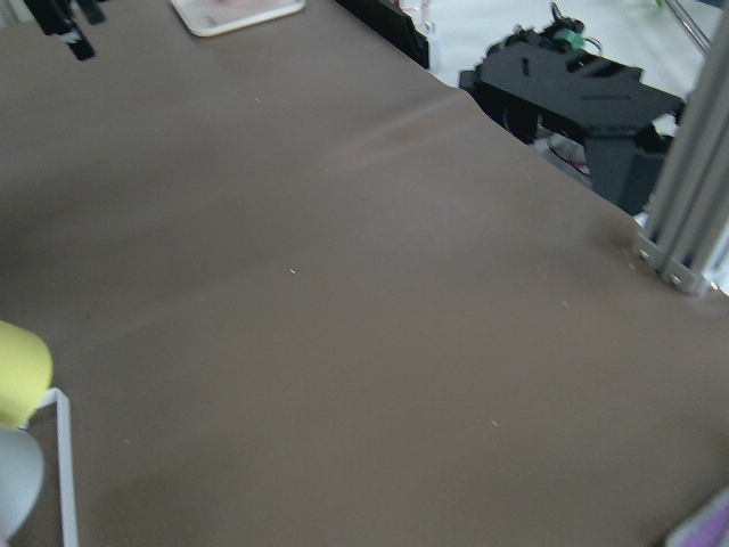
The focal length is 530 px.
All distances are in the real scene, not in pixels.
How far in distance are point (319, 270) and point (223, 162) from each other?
238 millimetres

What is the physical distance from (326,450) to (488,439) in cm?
11.0

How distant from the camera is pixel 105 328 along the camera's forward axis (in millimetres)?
466

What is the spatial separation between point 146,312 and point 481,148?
0.391 meters

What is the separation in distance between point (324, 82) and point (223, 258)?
1.191 ft

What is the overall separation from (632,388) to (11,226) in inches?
25.28

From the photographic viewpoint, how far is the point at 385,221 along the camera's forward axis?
52.6 cm

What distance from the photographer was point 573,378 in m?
0.378

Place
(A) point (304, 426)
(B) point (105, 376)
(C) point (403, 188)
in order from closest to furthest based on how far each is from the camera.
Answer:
(A) point (304, 426)
(B) point (105, 376)
(C) point (403, 188)

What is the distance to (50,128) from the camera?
0.756 meters

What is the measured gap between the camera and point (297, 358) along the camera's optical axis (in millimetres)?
419

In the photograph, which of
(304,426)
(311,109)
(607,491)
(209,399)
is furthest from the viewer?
(311,109)

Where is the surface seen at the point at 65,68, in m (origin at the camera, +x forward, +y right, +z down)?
(0.908, -0.520, -0.351)

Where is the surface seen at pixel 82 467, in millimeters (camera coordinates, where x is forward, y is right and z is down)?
(373, -201, 139)

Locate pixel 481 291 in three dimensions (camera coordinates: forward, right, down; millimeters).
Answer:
(447, 98, 16)

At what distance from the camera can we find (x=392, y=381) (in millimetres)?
395

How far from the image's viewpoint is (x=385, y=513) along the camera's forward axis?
1.080 ft

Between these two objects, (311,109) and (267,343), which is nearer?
(267,343)

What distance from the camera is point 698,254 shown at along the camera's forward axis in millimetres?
391

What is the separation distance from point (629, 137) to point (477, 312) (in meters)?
0.287

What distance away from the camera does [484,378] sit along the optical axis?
15.25 inches

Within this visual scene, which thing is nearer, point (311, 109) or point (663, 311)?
point (663, 311)
